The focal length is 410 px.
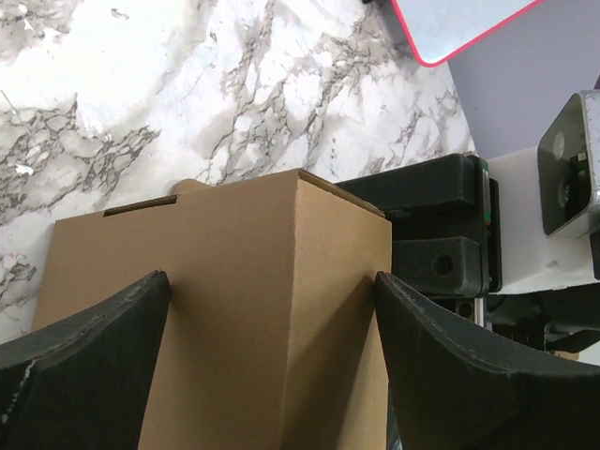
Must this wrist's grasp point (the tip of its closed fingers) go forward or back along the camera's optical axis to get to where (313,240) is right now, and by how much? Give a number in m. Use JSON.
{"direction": "back", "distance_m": 0.023}

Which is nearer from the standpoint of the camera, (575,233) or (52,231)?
(575,233)

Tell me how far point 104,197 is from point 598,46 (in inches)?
27.78

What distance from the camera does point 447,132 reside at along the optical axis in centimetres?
67.1

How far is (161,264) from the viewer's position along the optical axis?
156 mm

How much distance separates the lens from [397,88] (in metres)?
0.557

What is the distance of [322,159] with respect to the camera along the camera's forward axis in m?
0.428

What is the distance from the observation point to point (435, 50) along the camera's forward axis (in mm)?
541

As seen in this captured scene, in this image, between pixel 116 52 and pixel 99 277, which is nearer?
pixel 99 277

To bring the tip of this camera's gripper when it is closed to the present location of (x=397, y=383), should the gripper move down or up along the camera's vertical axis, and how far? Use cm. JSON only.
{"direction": "down", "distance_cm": 2.6}

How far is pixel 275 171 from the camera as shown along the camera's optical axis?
0.375 meters

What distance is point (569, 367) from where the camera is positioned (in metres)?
0.064

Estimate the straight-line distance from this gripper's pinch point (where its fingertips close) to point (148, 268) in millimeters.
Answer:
52

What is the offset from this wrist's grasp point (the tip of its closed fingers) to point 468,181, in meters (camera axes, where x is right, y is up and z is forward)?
(0.078, 0.038, 0.015)

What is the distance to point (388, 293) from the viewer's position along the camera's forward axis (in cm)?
12.8

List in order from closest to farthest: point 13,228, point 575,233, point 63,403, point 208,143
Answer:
1. point 63,403
2. point 575,233
3. point 13,228
4. point 208,143

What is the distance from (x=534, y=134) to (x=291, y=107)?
1.753 feet

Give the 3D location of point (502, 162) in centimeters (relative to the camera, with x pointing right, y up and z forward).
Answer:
(8.7, 2.7, 17.6)

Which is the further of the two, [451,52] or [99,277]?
[451,52]

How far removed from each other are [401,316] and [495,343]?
0.106 feet

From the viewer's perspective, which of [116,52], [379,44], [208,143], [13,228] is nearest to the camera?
[13,228]

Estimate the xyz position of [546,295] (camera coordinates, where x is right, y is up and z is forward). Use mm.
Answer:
(126, -36, 208)

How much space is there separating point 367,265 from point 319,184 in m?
0.037

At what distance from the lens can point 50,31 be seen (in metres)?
0.243

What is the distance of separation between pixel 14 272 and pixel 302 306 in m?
0.189

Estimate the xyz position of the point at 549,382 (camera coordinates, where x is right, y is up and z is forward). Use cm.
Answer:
(3.1, -1.9, 5.0)

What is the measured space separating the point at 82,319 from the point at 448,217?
140mm
